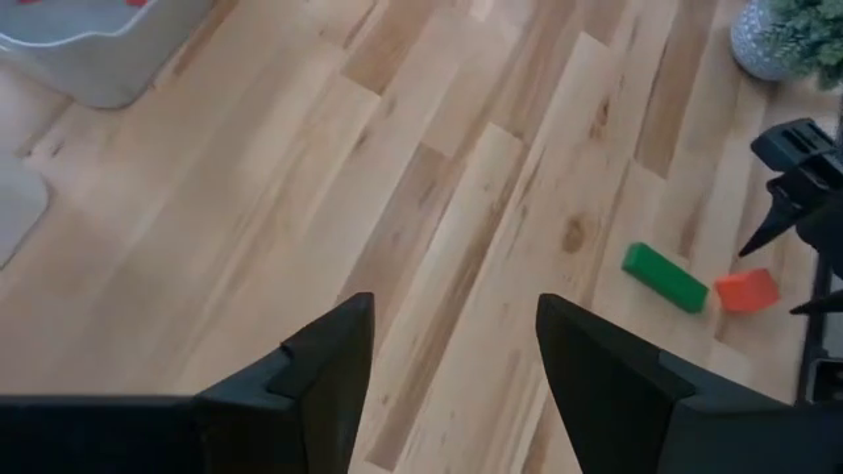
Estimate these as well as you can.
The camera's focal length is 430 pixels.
Could you tell me how long the green bar block @ (648, 265) is in the real world? (Unit: millimeters) Format: JSON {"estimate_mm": 82}
Set the gripper width for the green bar block @ (648, 265): how wide is it? (Unit: millimeters) Format: JSON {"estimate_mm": 28}
From this vantage point, how far off is the green bar block @ (648, 265)? (Unit: millimeters) Format: JSON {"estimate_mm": 357}
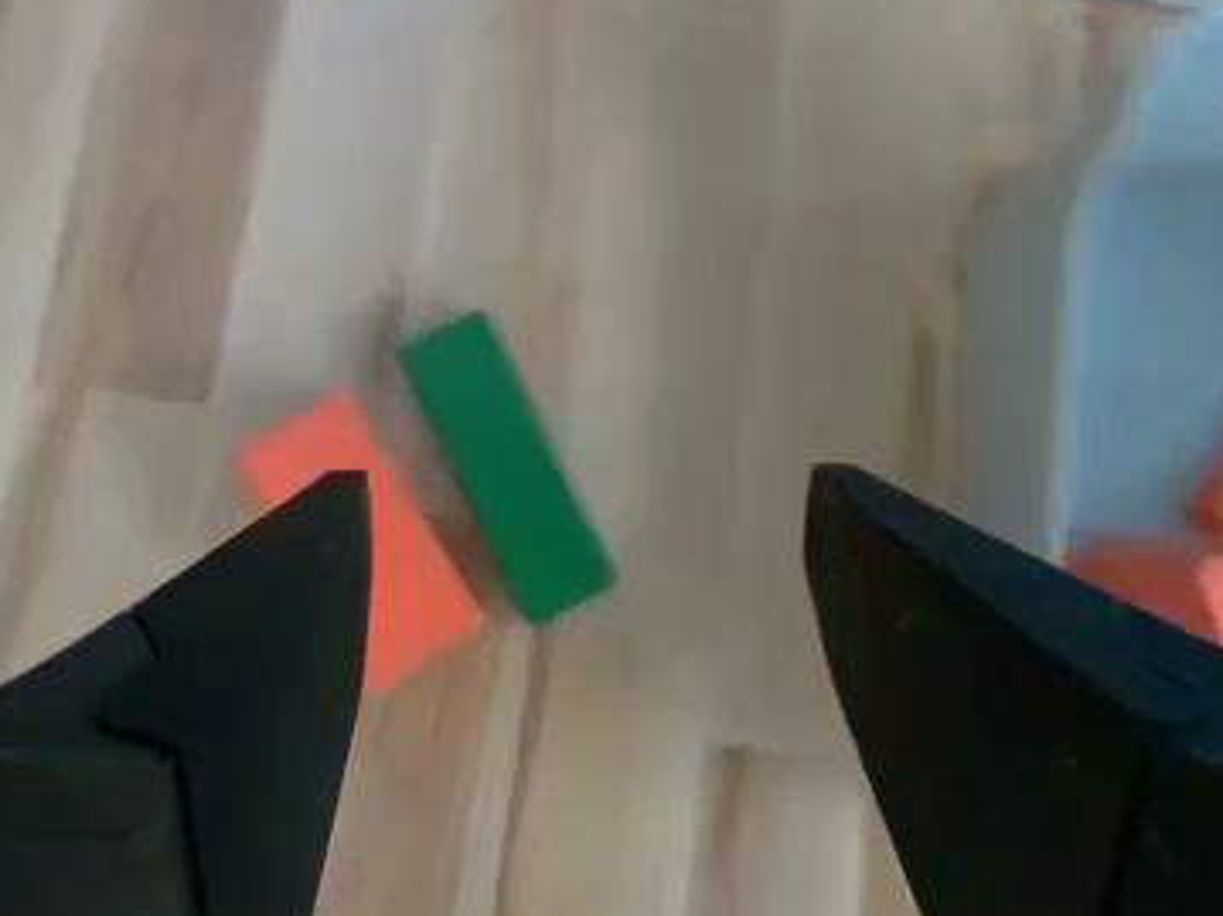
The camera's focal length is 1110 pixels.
Could you tell me how long the green block @ (458, 366) is in the real world? (Unit: millimeters) Format: JSON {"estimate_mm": 73}
Set the gripper width for the green block @ (458, 366): how wide is it? (Unit: millimeters) Format: JSON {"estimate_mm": 23}
From this vantage point, how far off is the green block @ (458, 366)? (Unit: millimeters) Format: JSON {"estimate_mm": 269}
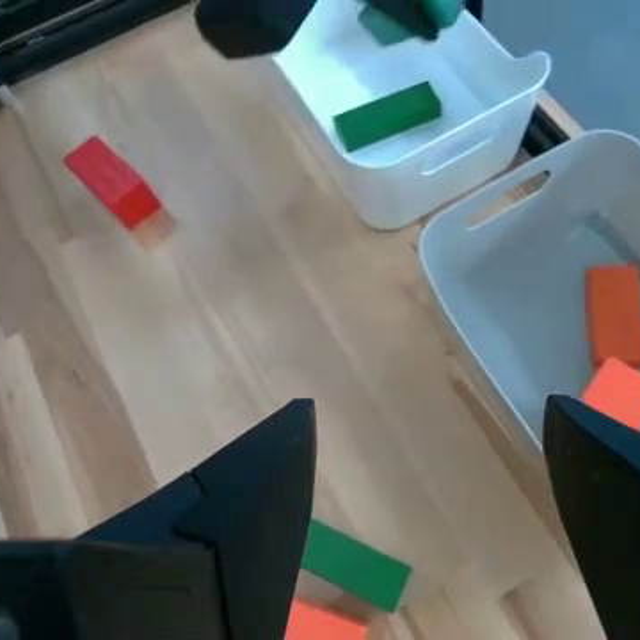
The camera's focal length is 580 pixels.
Could you tell me how long the red block @ (105, 171) is in the real world? (Unit: millimeters) Format: JSON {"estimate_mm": 69}
Set the gripper width for the red block @ (105, 171): how wide is it? (Unit: millimeters) Format: JSON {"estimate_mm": 30}
From this vantage point, how far off is the salmon-pink bar block @ (623, 393)? (Unit: millimeters) Format: JSON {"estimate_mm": 274}
